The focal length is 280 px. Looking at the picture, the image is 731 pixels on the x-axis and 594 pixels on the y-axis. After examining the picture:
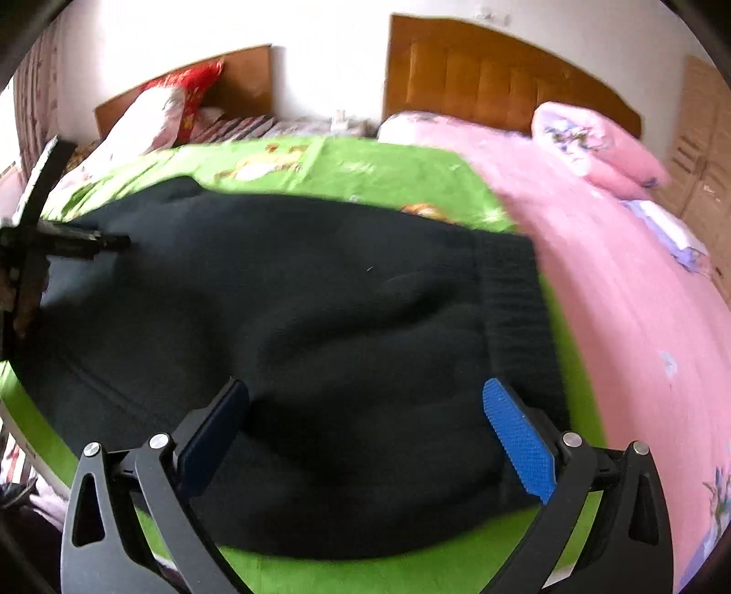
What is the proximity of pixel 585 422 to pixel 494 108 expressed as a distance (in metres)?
1.557

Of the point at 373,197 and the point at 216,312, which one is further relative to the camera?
the point at 373,197

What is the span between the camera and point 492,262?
16.5 centimetres

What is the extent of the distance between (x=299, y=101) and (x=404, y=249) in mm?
1618

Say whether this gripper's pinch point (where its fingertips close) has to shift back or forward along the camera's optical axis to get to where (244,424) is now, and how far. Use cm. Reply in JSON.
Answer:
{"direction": "back", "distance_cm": 2.2}

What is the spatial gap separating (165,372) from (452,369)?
0.487 ft

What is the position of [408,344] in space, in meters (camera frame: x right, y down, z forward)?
(0.020, 0.020, 0.136)

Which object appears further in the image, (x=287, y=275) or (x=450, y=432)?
(x=287, y=275)

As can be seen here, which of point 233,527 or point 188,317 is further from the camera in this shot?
point 188,317

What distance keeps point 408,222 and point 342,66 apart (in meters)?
1.540

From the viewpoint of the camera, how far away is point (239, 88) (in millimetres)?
1141

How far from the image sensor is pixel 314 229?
20.1 centimetres

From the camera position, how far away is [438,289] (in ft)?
0.504

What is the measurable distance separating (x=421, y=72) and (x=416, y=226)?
1.380m

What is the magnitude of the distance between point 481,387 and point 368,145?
0.459 metres

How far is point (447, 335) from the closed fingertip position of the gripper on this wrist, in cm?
4.5

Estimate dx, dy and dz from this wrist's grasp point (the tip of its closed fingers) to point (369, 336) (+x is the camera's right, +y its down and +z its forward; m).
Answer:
(0.000, -0.020, 0.011)

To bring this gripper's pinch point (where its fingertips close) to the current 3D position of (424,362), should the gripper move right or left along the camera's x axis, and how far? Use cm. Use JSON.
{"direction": "right", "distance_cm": 2.6}

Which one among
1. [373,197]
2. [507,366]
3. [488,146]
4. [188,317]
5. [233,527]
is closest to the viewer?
[233,527]

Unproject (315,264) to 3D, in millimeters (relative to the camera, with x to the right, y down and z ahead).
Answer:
(-33, -24, 174)

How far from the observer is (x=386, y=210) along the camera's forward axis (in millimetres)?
216

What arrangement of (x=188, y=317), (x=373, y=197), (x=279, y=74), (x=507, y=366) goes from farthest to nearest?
(x=279, y=74)
(x=373, y=197)
(x=188, y=317)
(x=507, y=366)

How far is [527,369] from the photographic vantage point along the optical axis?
123 millimetres

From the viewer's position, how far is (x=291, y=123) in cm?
127.2

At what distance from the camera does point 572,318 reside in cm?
33.1

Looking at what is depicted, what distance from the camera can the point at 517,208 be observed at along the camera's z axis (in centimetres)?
53.4

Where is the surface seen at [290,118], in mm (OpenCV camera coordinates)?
(-453, -1079, 1353)
